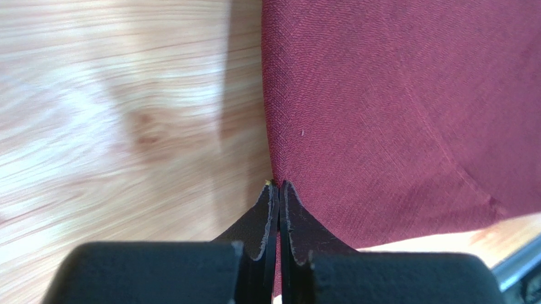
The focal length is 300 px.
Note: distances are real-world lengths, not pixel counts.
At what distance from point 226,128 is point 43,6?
0.09 meters

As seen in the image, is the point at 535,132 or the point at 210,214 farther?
the point at 535,132

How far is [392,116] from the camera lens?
0.672 ft

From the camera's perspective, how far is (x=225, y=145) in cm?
16.9

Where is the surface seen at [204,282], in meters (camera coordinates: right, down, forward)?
(-0.007, 0.013, 0.031)

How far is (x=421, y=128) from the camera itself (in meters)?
0.22

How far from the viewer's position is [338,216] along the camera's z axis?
0.21 m

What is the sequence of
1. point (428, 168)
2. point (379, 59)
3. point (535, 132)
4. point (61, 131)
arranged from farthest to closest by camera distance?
point (535, 132) → point (428, 168) → point (379, 59) → point (61, 131)

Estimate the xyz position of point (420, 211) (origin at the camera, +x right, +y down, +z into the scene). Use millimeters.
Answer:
(122, 49, 237)

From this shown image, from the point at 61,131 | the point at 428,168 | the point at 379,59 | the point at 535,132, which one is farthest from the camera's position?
the point at 535,132

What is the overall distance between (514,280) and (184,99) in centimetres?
45.3

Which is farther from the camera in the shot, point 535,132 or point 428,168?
point 535,132

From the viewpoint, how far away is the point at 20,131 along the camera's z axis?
131 mm

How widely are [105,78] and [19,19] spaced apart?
1.39 inches

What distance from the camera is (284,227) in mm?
88

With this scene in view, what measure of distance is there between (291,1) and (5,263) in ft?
0.62

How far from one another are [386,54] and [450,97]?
2.96 inches

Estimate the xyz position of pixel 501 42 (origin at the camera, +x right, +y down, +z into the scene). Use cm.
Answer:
(18.6, -8.8, 23.0)

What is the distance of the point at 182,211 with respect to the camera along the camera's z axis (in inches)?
6.69

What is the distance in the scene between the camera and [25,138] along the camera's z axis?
133 millimetres

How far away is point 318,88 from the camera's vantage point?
178 millimetres

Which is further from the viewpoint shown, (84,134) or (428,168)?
(428,168)

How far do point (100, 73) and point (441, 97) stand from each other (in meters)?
0.22
